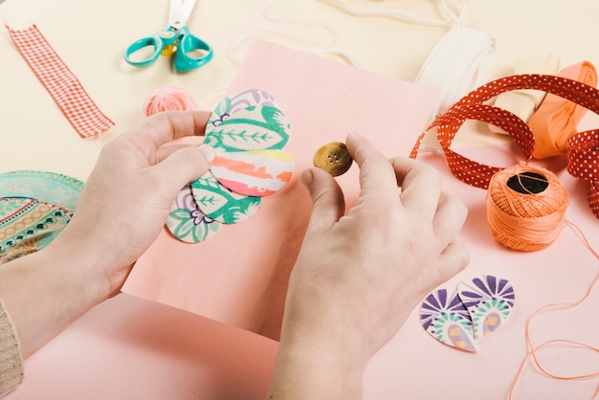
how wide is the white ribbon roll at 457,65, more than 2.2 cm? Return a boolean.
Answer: True
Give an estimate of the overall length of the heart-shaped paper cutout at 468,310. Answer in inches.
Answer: 2.5 in.
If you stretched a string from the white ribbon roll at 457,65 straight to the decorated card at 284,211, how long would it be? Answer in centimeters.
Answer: 18.9 cm.
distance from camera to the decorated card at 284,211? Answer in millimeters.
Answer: 568 mm.
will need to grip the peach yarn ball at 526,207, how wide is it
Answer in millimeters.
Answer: 54 mm.
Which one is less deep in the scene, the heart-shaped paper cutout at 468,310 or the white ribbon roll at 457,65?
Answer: The heart-shaped paper cutout.
